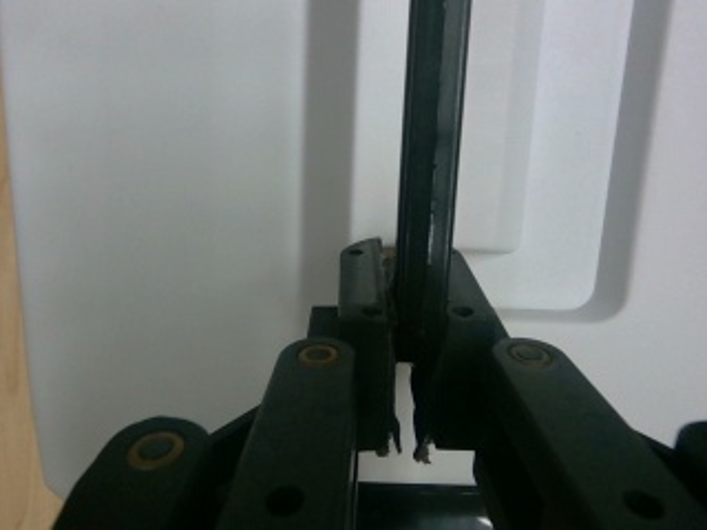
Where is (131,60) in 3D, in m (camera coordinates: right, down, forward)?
(-0.061, -0.056, 0.131)

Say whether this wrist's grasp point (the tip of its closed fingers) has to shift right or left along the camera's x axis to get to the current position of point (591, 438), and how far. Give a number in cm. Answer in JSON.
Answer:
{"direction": "right", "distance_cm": 2.0}

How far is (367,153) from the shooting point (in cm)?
14.5

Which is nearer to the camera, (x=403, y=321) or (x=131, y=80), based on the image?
(x=403, y=321)

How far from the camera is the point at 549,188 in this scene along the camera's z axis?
16.1cm

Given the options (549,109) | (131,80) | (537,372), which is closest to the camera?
(537,372)

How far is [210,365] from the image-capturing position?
16.3 cm

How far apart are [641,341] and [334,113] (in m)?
0.132

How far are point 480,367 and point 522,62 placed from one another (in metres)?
0.109

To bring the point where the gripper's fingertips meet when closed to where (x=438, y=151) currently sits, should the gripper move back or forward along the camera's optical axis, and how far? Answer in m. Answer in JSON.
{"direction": "back", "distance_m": 0.034}

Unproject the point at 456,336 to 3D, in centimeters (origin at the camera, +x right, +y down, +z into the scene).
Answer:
(1.7, 1.2, 8.0)

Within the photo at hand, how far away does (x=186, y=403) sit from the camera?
16.5 centimetres

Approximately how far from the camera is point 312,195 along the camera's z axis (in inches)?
5.85

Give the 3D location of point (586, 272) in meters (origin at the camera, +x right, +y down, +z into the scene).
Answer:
(0.082, 0.003, 0.168)

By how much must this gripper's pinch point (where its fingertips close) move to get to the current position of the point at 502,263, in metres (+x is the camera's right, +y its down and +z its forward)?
(0.042, -0.008, 0.052)

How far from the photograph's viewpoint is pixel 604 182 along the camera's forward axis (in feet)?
0.532

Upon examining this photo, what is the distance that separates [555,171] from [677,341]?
7.6cm

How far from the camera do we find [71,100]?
0.132 metres

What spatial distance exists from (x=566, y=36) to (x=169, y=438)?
0.154 metres

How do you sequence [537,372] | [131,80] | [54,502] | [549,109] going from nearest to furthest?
[537,372], [131,80], [549,109], [54,502]

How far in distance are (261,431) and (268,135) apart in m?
0.103

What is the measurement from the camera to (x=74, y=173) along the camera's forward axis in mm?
139

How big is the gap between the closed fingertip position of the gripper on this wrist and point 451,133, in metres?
0.046

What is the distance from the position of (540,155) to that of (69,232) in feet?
0.495

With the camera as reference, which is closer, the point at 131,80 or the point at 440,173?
the point at 440,173

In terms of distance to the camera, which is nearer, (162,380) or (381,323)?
(381,323)

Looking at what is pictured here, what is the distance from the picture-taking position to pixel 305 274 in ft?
0.512
